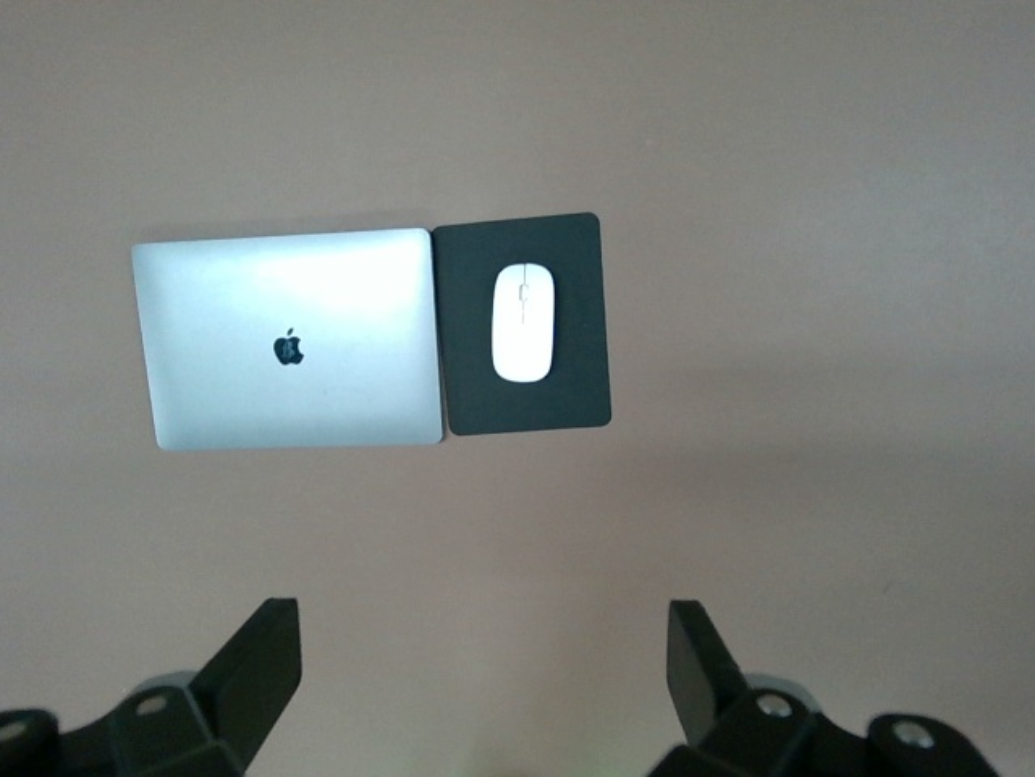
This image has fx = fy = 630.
Input: To get to the mouse at (523, 322) in this view, which way must the laptop at (290, 335) slide, left or right?
Output: right
Input: Would a 0.1 metres gap between the fingers be too small for the mouse at (523, 322)? Write 1 for yes and 0 for no.
Output: 0
